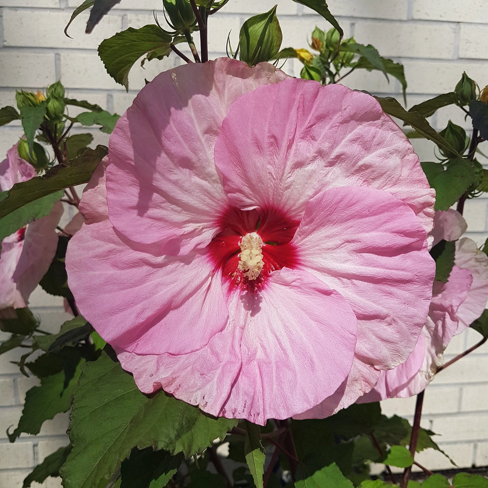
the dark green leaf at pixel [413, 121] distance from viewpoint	40.4 centimeters
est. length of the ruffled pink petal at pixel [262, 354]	13.6 centimeters
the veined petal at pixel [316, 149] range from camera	37.5 centimeters
